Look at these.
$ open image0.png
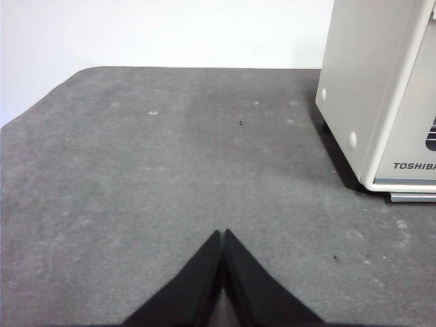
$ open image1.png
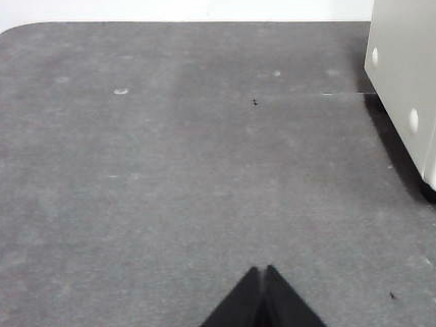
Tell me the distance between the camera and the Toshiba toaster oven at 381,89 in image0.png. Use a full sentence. The camera sees the Toshiba toaster oven at 381,89 in image0.png at a depth of 26.1 cm.
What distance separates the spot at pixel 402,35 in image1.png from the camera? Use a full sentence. By my estimate, the spot at pixel 402,35 in image1.png is 34.1 cm from the camera.
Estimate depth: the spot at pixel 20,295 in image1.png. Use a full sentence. By my estimate, the spot at pixel 20,295 in image1.png is 27.8 cm from the camera.
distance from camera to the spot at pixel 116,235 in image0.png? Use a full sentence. The distance from the camera to the spot at pixel 116,235 in image0.png is 28.2 cm.
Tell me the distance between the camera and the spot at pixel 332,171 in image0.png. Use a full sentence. Looking through the camera, the spot at pixel 332,171 in image0.png is about 36.7 cm away.
